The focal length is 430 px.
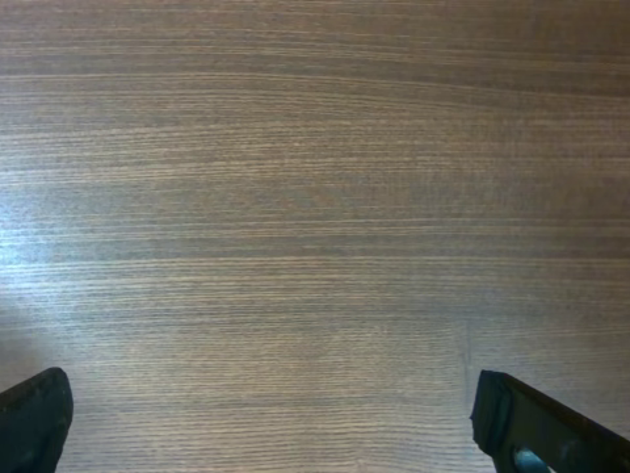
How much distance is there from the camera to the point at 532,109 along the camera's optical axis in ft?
1.053

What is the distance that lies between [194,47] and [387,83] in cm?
14.1

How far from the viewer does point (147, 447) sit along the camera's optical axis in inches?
10.62

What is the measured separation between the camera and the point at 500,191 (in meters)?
0.313

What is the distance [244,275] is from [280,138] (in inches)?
3.88

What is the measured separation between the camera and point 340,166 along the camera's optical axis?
30.2cm

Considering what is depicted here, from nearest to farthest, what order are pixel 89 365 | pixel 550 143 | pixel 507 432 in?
pixel 507 432 < pixel 89 365 < pixel 550 143

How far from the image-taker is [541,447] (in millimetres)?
79

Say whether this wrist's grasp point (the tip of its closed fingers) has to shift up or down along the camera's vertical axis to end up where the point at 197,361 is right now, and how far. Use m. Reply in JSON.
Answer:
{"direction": "down", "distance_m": 0.049}

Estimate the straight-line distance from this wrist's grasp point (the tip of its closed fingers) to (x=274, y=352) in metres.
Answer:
0.196

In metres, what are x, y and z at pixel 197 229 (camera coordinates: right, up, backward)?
(-0.081, 0.005, -0.287)

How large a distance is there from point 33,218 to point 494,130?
330 millimetres

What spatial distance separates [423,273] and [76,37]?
297mm

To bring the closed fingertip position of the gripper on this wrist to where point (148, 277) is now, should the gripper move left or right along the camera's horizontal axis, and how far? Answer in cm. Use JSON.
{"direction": "left", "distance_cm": 10.4}

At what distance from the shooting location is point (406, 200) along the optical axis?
0.304 m

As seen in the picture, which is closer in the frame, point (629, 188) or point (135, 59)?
point (135, 59)

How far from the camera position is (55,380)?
0.277ft

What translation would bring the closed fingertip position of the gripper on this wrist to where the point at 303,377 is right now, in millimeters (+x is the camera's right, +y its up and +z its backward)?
(0, -60, -191)

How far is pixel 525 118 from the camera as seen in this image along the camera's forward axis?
0.320 m

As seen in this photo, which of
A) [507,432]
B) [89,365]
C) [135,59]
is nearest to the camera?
[507,432]

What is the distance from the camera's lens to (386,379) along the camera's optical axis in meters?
0.291

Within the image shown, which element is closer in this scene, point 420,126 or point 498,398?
point 498,398

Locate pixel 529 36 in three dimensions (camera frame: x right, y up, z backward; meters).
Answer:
(0.158, 0.148, -0.326)

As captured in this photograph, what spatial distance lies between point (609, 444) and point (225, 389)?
246 mm

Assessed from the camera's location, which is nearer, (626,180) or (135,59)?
(135,59)

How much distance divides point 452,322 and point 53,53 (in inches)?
13.32

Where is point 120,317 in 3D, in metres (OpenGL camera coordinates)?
(-0.131, -0.054, -0.275)
